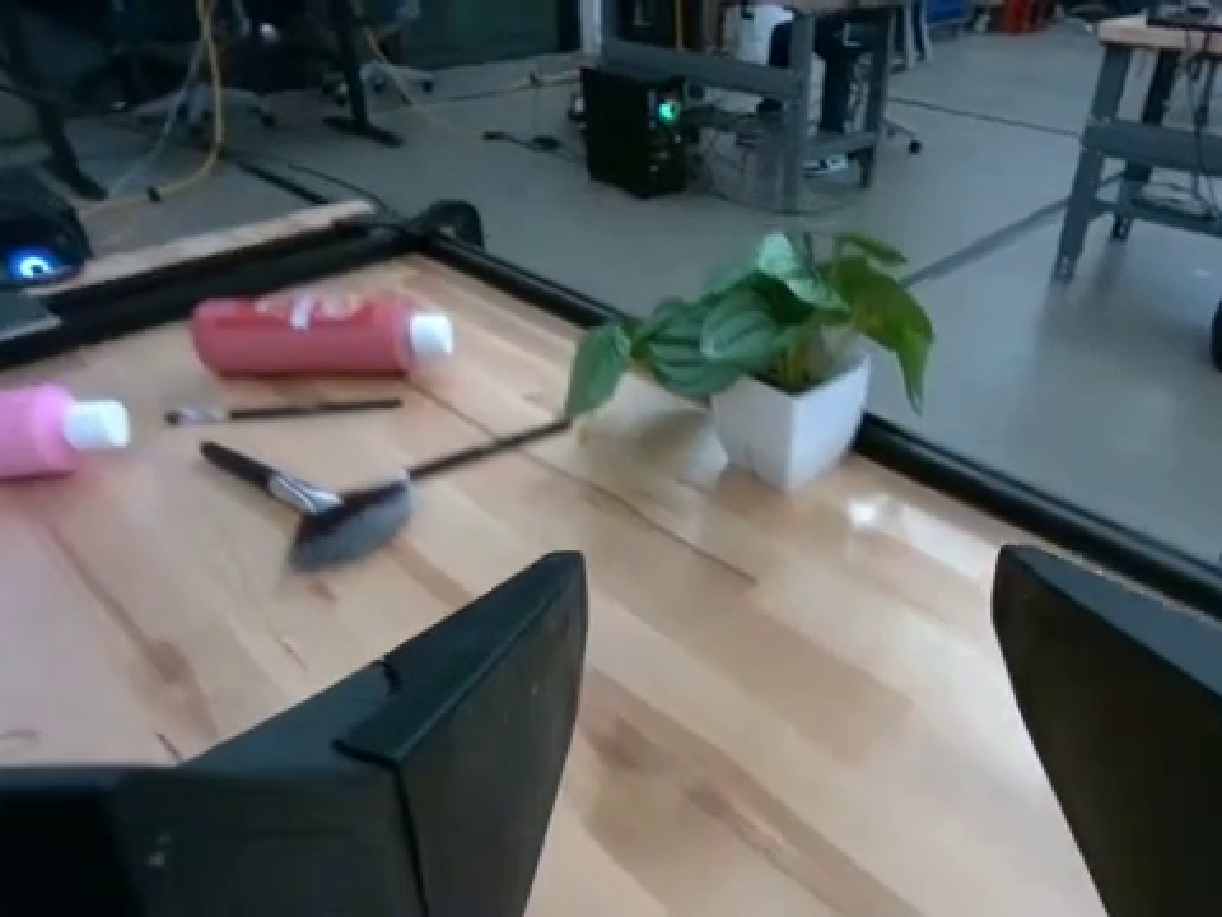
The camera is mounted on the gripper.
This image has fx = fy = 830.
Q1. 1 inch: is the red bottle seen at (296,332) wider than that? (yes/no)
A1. Yes.

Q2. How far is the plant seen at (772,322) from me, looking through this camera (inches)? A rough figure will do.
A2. Approx. 16 inches.

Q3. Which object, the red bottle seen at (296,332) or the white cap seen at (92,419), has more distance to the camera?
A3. The red bottle.

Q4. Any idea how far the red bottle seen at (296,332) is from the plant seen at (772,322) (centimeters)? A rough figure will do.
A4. Approx. 34 centimeters.

